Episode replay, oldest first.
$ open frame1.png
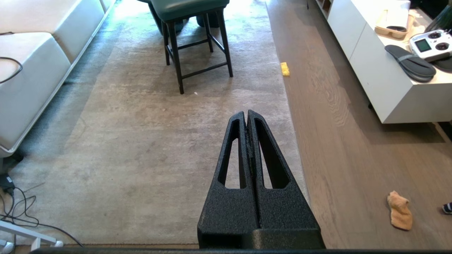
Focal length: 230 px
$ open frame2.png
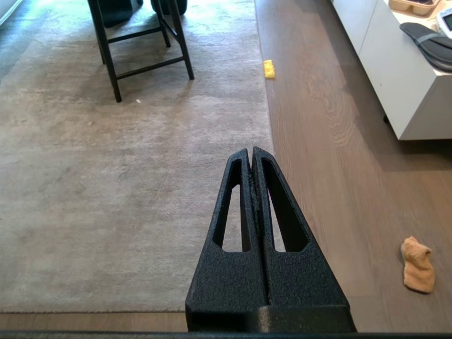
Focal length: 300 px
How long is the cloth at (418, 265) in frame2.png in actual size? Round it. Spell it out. seventeen centimetres
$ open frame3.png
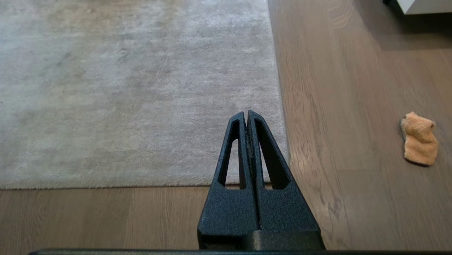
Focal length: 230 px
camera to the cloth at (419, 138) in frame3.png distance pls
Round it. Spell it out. sixty-nine centimetres
